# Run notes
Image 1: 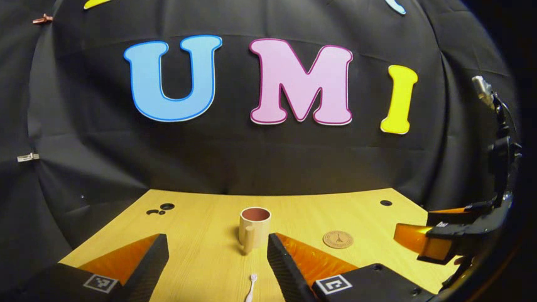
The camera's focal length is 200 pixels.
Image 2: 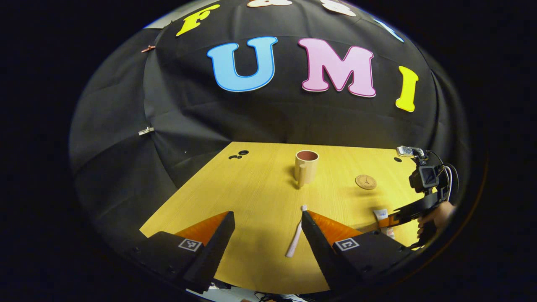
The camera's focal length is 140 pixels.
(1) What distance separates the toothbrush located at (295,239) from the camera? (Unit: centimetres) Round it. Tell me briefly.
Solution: It's 24 centimeters away.
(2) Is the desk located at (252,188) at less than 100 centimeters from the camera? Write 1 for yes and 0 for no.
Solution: 1
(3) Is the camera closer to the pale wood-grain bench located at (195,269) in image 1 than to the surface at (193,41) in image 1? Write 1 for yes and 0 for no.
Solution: 1
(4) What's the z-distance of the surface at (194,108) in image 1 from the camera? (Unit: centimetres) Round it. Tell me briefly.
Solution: About 57 centimeters from the camera.
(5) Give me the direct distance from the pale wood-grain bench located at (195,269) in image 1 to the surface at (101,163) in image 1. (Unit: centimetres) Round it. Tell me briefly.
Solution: About 55 centimeters apart.
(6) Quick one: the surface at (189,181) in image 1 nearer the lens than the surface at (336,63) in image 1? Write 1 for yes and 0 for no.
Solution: 0
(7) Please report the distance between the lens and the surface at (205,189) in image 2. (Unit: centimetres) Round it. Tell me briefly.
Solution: 43 centimeters, roughly.
